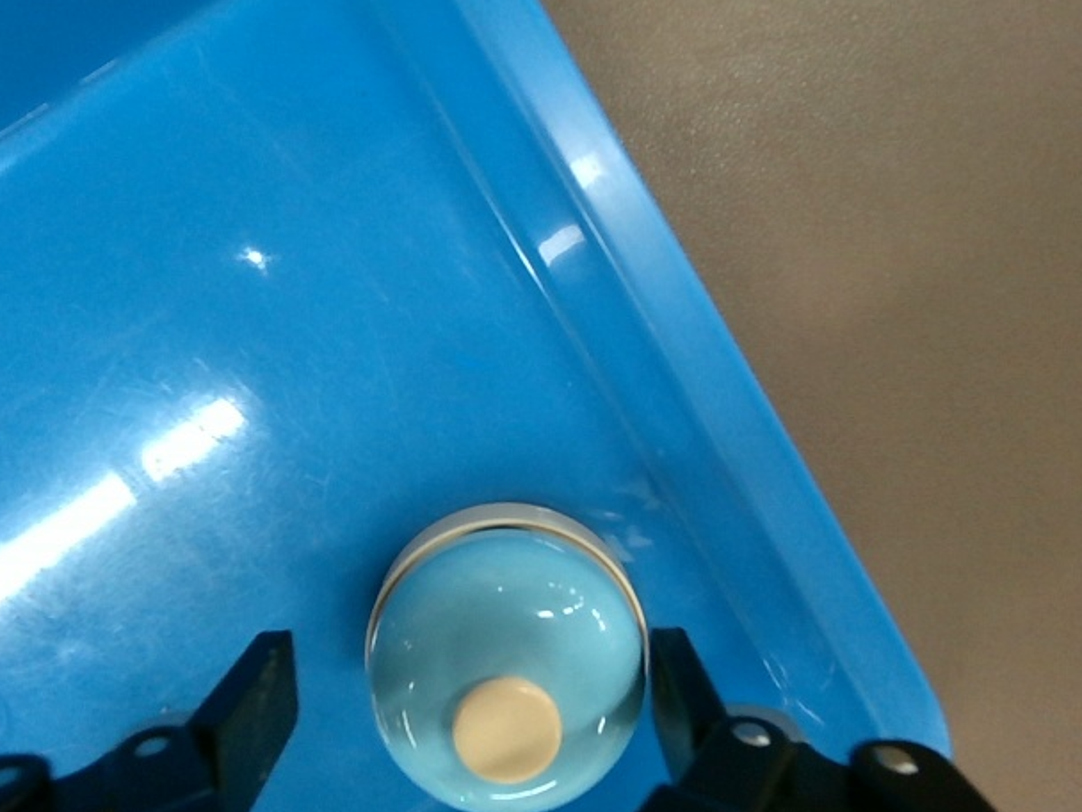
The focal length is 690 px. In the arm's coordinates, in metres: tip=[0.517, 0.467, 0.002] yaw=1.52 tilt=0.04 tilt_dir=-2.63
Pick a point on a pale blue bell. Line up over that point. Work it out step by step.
Pale blue bell: at (504, 682)
Where the gripper would land: (471, 648)
Gap right in the image ≈ 0.009 m
Gap up in the image ≈ 0.010 m, after correcting for the viewing angle (in raw pixels, the point is below the landing spot)
Image right, in the arm's axes = (cos(yaw), sin(yaw)) = (cos(1.52), sin(1.52)) = (0.051, 0.999)
Image up, in the arm's axes = (-sin(yaw), cos(yaw)) = (-0.999, 0.051)
Move = gap right * image right + gap up * image up = 0.009 * (0.051, 0.999) + 0.010 * (-0.999, 0.051) = (-0.010, 0.010) m
Target = tip + move = (0.517, 0.467) + (-0.010, 0.010) = (0.507, 0.477) m
Length of the move = sqrt((-0.010)^2 + 0.010^2) = 0.014 m
Lined up before moving (within 0.02 m)? 0.014 < 0.02, so yes
